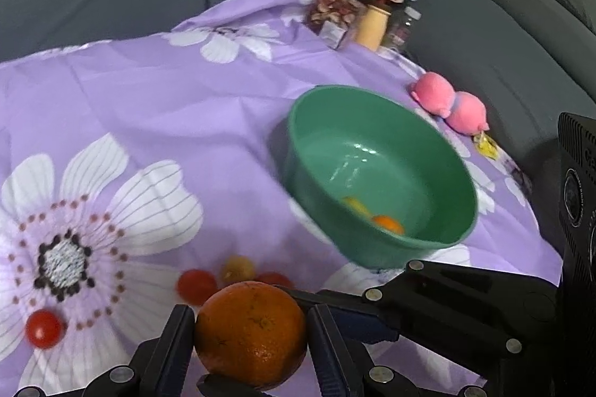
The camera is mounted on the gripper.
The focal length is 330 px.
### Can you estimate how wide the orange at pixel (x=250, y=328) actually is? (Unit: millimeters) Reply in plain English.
The span of the orange at pixel (x=250, y=328) from edge to edge is 40 mm.

